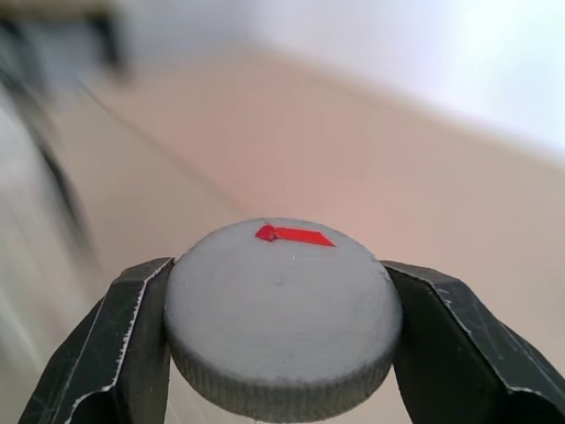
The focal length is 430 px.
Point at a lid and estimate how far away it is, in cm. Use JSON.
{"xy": [282, 315], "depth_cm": 8.1}
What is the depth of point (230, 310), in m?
0.083
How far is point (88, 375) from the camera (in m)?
0.061
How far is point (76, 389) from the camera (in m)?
0.059
